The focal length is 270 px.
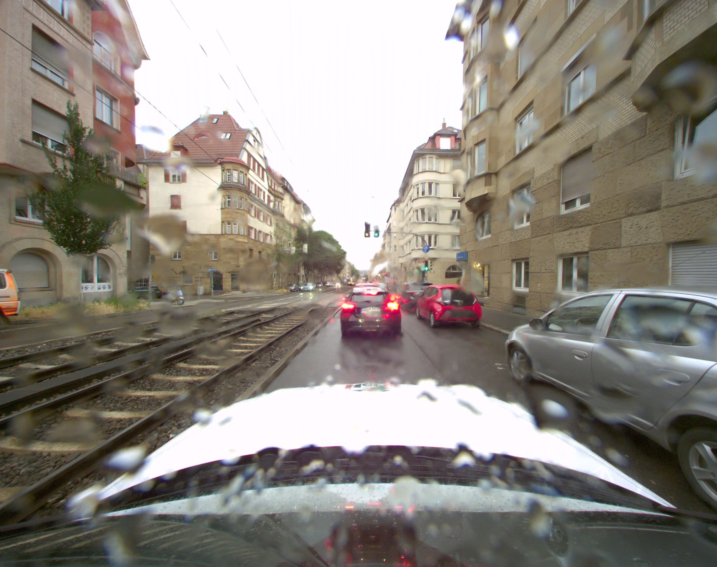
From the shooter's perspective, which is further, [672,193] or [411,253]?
[411,253]

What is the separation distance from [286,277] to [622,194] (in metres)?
53.1

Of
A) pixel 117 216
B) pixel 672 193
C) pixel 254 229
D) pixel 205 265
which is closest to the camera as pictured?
pixel 672 193

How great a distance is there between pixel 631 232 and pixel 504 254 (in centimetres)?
621

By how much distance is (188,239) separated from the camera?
112ft

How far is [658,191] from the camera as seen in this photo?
621cm

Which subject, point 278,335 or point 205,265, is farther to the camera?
point 205,265

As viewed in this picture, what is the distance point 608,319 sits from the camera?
8.90ft

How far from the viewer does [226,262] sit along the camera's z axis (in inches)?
1353

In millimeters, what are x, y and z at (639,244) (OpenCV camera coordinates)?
(6815, -912, 6621)

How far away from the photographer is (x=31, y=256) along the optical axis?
1338 cm

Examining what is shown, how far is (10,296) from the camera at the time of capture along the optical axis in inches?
346

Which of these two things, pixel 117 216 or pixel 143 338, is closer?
pixel 143 338

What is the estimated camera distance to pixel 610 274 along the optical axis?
739cm

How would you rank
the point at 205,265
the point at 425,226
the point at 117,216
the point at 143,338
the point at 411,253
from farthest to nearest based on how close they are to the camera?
the point at 411,253
the point at 425,226
the point at 205,265
the point at 117,216
the point at 143,338

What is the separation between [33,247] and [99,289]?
4174 mm

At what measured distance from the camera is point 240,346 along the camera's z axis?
7.12 meters

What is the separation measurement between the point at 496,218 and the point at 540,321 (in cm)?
1172

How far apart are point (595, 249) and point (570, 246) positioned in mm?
979

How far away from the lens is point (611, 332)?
2.70m

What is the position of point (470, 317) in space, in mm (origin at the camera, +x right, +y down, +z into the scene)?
(3511, 1148, 8817)

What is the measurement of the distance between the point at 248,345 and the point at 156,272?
36.1 m

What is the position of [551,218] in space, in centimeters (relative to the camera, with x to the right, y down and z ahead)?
(677, -225, 964)
